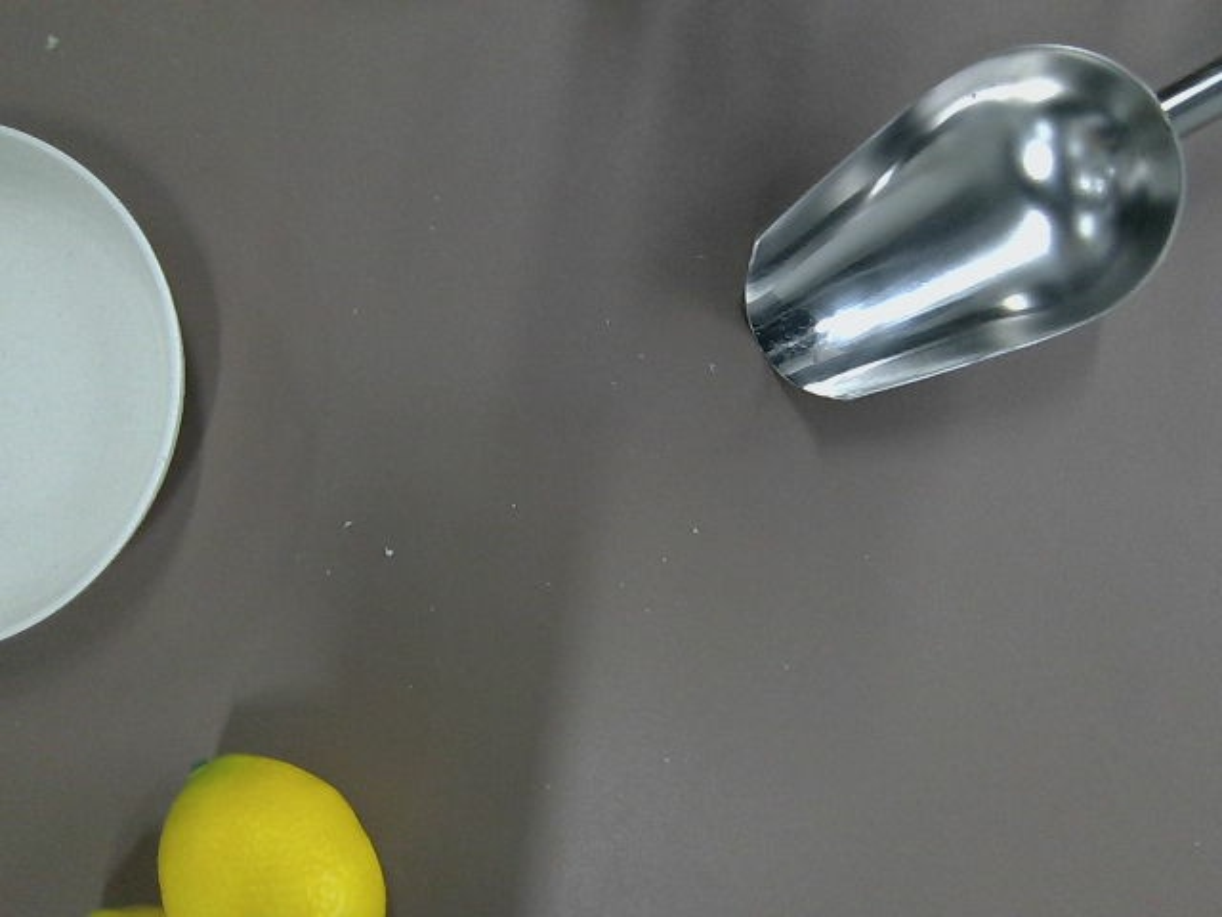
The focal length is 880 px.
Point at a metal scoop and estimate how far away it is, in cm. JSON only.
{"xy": [1012, 205], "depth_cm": 31.1}
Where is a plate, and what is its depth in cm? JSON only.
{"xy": [90, 342], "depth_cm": 34.3}
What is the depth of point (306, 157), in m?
0.35
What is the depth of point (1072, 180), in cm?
30.8
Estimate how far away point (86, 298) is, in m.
0.34
